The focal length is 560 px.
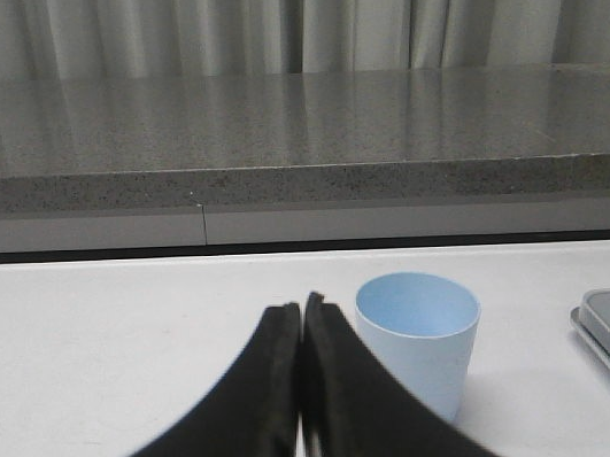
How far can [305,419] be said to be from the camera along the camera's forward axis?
10.6 centimetres

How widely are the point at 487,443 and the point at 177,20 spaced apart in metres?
0.996

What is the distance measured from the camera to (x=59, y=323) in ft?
1.601

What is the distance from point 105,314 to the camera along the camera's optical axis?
49.9 centimetres

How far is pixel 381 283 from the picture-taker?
37.8 centimetres

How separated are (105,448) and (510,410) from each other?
260mm

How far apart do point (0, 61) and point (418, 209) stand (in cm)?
92.1

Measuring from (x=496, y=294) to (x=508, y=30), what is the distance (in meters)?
0.828

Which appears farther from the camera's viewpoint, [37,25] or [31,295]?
[37,25]

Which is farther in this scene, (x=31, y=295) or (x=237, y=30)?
(x=237, y=30)

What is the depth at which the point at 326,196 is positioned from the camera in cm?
56.8

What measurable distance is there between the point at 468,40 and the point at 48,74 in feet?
2.771

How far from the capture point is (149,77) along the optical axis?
1112mm

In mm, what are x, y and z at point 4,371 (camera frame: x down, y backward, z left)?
(107, -430, 227)

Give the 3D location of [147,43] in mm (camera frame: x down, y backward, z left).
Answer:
(-361, -1089, 306)

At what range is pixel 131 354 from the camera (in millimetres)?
444

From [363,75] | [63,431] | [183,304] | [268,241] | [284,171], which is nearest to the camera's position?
[63,431]

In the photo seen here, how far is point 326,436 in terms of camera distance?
8.1 cm

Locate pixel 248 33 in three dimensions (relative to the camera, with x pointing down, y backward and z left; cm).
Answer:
(-39.2, -112.6, 11.3)

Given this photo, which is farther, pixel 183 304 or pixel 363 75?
pixel 363 75

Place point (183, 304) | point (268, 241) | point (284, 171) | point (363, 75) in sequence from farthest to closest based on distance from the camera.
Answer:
point (363, 75) → point (268, 241) → point (284, 171) → point (183, 304)

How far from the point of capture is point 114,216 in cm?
58.2
